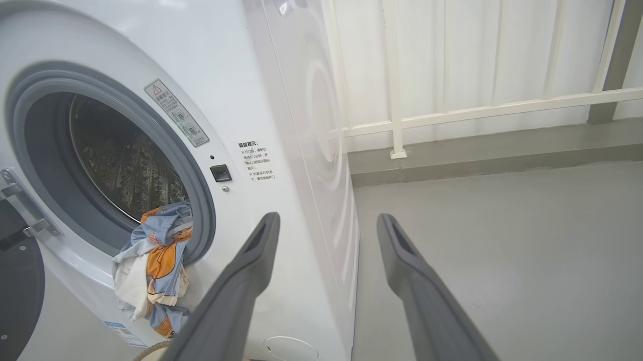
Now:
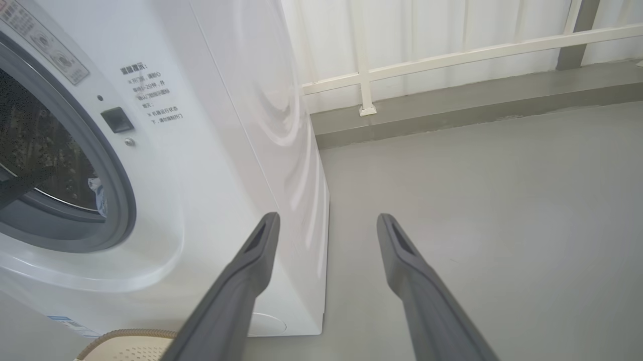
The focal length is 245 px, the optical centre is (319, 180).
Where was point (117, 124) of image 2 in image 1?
[219, 175]
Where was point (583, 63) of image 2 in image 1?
[615, 117]
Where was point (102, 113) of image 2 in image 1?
[211, 167]
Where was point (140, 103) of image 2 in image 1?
[246, 166]
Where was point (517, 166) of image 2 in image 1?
[546, 219]
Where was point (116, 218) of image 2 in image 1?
[197, 241]
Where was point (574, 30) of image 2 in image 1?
[604, 88]
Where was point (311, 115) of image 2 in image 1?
[347, 155]
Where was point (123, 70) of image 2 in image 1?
[240, 144]
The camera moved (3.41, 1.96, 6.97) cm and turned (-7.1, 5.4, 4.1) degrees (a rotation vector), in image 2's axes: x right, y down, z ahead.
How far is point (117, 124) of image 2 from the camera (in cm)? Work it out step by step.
Same point in image 1: (219, 175)
Lens distortion: too large to triangulate
Depth ≈ 22.2 cm
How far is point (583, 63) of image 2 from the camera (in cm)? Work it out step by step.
Same point in image 1: (615, 117)
Lens distortion: too large to triangulate
Depth ≈ 92.2 cm
